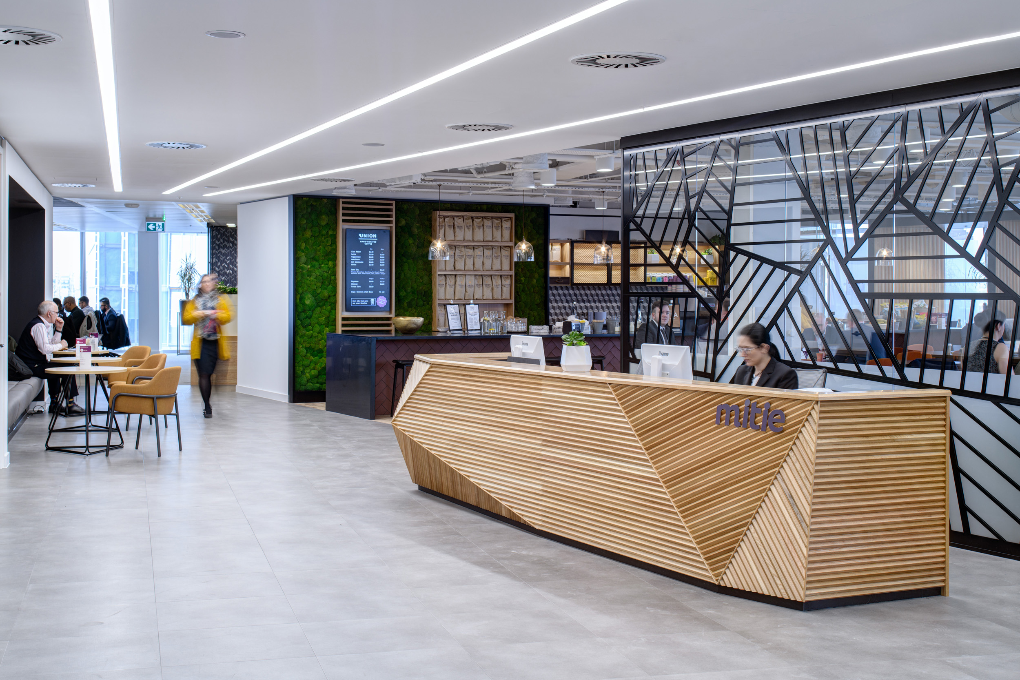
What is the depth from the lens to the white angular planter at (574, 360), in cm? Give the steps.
Opposite edges: (560, 359), (592, 359)
True size parallel to the image plane ≈ 21.8 cm
Size in pixels = 592 - 560 = 32 px
Focal length ≈ 860 px
Depth = focal length * true size / size in pixels = 860 * 21.8 / 32 = 585.9 cm
